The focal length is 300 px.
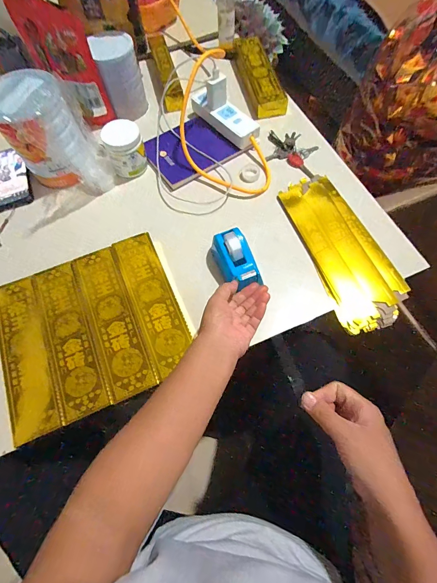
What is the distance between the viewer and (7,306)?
18.82 inches

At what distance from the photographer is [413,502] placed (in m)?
0.285

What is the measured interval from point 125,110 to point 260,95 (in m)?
0.307

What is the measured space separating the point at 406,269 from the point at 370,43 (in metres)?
1.016

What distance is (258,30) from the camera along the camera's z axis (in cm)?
128.6

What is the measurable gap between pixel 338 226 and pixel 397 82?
464 millimetres

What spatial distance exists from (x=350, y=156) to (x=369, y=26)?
1.788ft

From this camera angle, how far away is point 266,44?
131.1 cm

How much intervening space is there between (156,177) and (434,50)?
669 mm

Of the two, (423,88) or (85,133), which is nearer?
(85,133)

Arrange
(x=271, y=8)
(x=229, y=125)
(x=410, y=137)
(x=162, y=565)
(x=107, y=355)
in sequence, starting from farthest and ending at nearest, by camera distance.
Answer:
(x=271, y=8), (x=410, y=137), (x=229, y=125), (x=107, y=355), (x=162, y=565)

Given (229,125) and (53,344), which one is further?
(229,125)

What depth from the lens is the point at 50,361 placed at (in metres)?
0.444

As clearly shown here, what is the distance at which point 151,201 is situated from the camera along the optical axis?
60.4 cm

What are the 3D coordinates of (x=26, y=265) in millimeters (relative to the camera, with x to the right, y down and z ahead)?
(-379, -51, 592)

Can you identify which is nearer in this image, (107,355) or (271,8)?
(107,355)

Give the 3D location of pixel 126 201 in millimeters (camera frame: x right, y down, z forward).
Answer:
(-186, -183, 607)

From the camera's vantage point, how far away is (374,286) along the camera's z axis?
50.1 cm

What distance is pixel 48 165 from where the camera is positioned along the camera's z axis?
0.576m

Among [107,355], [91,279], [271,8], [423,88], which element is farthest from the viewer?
[271,8]

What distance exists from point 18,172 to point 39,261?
218 millimetres

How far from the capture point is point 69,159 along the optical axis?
1.917ft

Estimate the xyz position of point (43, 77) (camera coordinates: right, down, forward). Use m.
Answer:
(-0.294, -0.359, 0.504)
